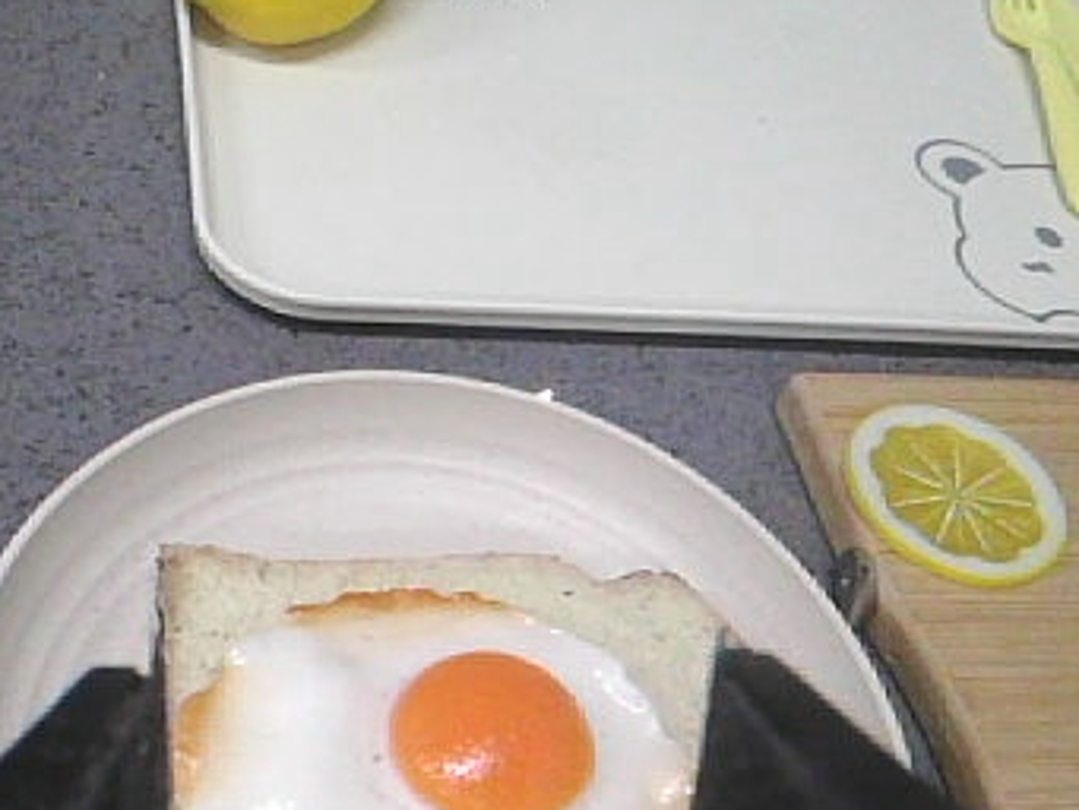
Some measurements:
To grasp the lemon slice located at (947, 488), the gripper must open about 59 mm.
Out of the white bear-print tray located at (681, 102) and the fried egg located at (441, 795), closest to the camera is the fried egg.
